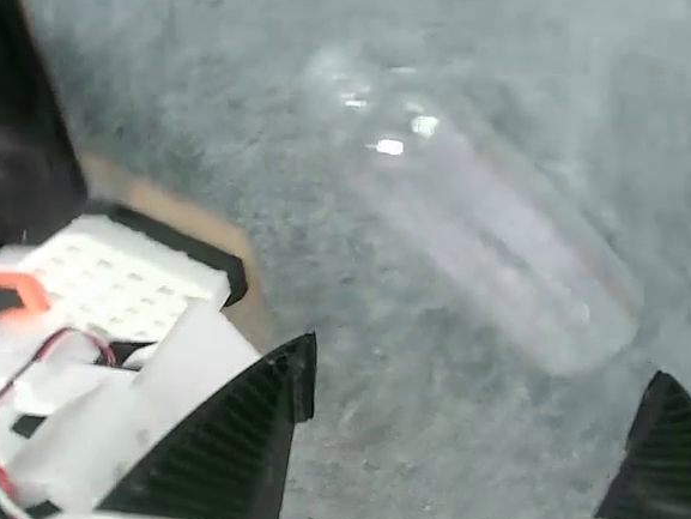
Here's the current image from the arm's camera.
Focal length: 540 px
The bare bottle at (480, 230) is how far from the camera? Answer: Approx. 17.9 centimeters
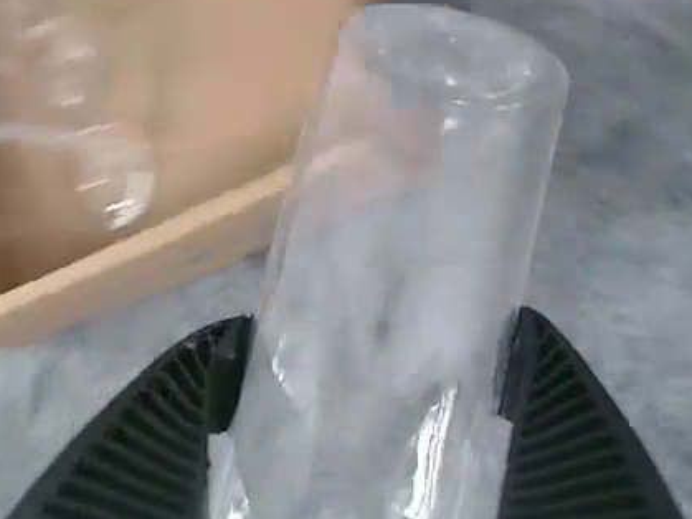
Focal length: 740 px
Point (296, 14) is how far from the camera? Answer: Approx. 25.1 centimeters
